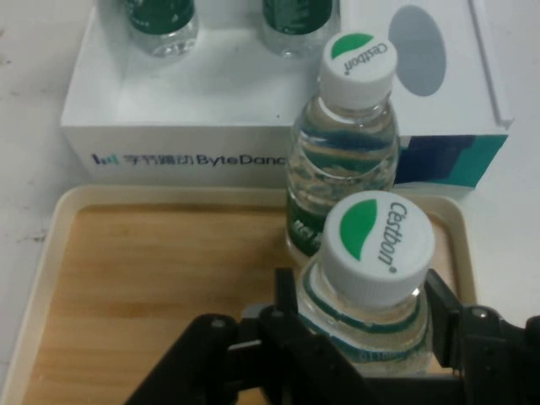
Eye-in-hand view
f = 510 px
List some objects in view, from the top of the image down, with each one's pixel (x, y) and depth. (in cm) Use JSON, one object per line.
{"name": "white cardboard box", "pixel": [223, 113], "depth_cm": 44.4}
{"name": "wooden tray", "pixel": [121, 272], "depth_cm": 37.5}

